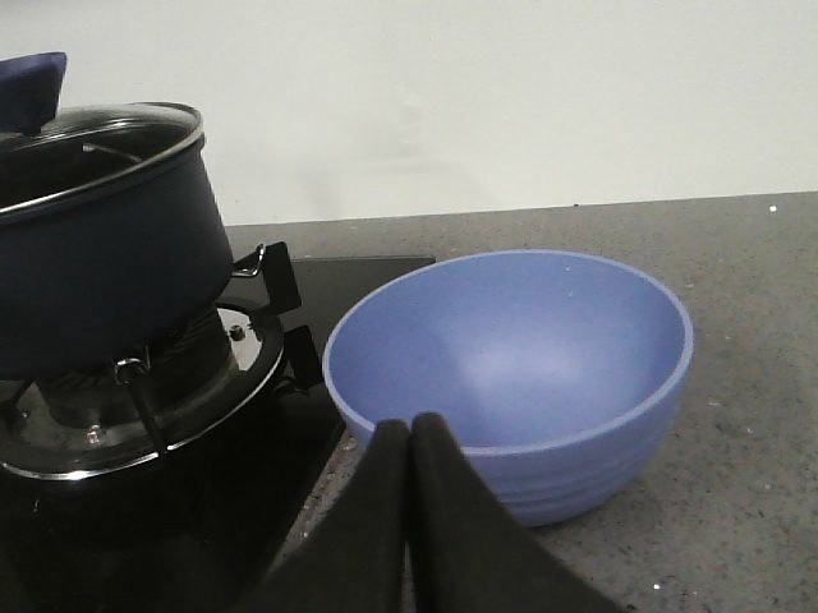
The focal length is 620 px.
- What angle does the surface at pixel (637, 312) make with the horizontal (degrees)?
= 70
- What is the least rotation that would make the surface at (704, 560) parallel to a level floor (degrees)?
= 0
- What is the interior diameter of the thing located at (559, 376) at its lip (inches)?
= 5.6
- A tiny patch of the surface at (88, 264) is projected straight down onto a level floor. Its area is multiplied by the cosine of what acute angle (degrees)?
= 88
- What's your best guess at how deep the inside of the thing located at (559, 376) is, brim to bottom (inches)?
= 2.5
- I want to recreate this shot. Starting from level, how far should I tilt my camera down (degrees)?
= 29
